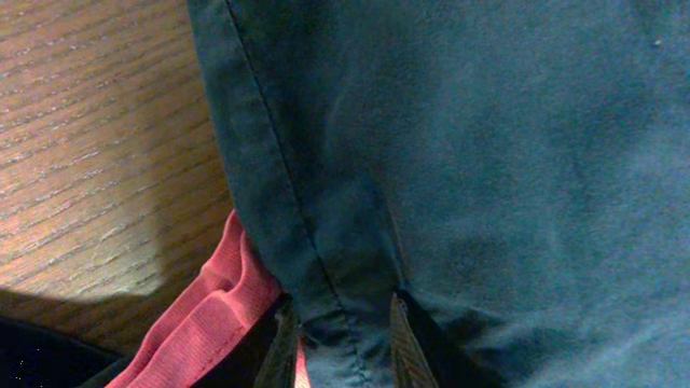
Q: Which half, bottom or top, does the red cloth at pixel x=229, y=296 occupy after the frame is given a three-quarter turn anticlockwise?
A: top
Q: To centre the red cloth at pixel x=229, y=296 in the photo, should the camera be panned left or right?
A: left
